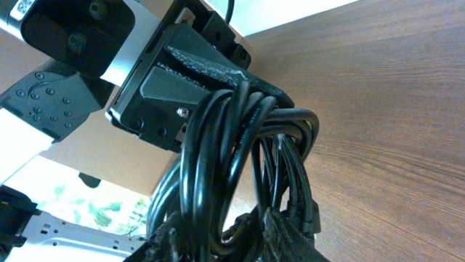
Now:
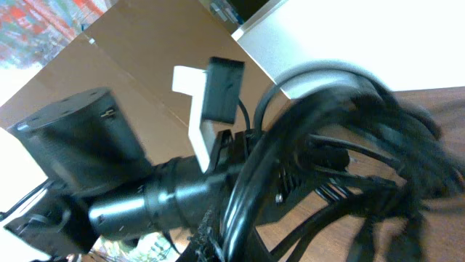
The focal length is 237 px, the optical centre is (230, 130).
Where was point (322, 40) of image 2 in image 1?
out of view
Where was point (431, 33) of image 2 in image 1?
out of view
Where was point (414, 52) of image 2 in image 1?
out of view
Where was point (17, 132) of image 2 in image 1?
moved
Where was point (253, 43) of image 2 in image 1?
out of view
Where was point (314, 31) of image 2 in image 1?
out of view
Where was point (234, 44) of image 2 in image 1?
out of view
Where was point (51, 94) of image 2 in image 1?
out of view
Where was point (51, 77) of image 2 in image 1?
out of view
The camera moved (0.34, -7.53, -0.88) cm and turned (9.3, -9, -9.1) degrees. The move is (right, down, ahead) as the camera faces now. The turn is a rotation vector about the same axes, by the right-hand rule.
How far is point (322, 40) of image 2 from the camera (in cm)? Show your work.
Same point in image 1: out of view, so can't triangulate
Depth: about 67.3 cm
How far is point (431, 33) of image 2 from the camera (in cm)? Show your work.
Same point in image 1: out of view, so can't triangulate
Depth: about 46.5 cm
